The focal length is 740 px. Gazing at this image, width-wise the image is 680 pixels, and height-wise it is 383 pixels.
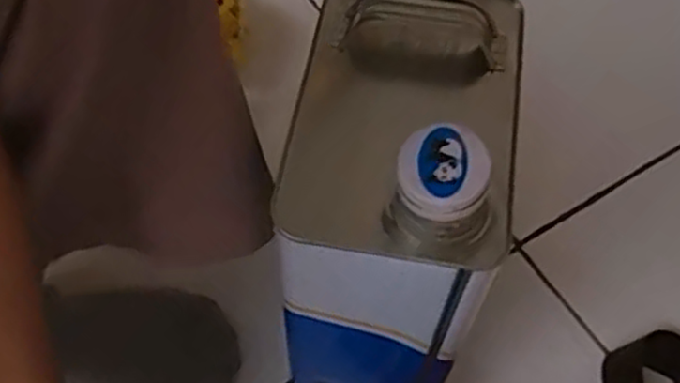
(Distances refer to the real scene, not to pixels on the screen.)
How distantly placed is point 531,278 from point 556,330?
4.5 centimetres

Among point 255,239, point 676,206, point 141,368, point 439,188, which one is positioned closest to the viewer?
point 439,188

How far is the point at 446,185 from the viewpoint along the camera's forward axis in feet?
0.975

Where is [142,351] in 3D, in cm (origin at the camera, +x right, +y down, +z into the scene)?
(-14.3, 11.5, 53.2)

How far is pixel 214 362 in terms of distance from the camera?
1.732ft

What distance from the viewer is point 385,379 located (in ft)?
1.676

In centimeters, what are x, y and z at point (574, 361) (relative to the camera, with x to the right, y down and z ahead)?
(16.9, 12.2, 53.2)

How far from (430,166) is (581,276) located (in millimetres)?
530

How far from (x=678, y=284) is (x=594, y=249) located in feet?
0.281

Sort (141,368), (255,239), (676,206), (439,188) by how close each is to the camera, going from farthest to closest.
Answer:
(676,206)
(141,368)
(255,239)
(439,188)

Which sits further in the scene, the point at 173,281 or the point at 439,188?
the point at 173,281

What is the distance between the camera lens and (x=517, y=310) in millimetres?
565

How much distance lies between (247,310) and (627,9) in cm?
55.1

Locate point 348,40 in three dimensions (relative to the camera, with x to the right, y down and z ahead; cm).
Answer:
(0.4, -7.9, 38.6)

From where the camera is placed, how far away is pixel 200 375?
0.524 m

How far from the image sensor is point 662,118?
0.699m

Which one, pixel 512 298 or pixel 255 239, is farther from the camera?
pixel 512 298

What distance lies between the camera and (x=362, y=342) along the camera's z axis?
513 mm

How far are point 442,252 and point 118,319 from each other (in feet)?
1.014

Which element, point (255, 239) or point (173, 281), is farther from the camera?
point (173, 281)

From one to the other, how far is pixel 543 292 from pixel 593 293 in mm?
234

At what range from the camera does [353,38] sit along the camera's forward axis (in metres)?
0.386

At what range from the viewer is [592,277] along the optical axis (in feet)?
2.530
